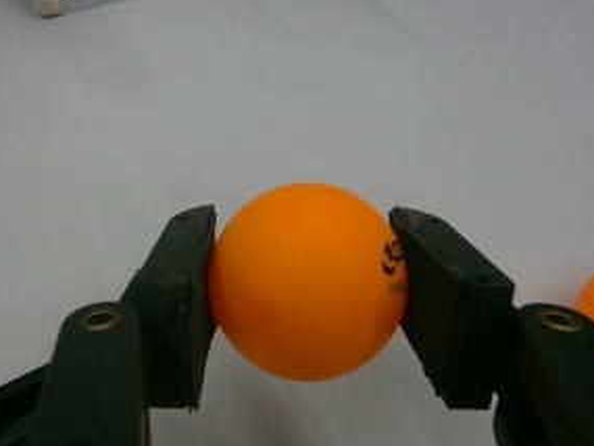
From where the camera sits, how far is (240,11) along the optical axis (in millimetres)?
260

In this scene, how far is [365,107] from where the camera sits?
0.224 meters

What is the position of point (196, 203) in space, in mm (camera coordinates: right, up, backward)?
(-39, 8, -173)

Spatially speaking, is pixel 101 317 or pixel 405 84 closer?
pixel 101 317

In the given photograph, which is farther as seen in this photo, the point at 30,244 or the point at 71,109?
the point at 71,109

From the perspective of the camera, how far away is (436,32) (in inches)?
10.98

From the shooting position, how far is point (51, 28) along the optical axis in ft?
0.734

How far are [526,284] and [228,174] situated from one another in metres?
0.122

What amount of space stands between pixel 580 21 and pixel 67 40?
32.4 centimetres

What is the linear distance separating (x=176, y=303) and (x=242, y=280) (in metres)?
0.012

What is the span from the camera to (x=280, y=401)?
135 millimetres

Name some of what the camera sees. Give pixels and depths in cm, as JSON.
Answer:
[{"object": "orange ping-pong ball", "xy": [305, 280], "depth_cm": 6.8}]

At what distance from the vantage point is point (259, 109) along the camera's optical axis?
0.693 feet

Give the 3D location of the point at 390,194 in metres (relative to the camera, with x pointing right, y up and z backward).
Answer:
(0.039, 0.012, -0.192)

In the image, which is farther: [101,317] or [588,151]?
[588,151]

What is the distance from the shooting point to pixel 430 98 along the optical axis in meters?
0.237

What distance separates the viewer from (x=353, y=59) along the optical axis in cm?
24.8

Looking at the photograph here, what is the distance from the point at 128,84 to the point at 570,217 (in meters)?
0.206
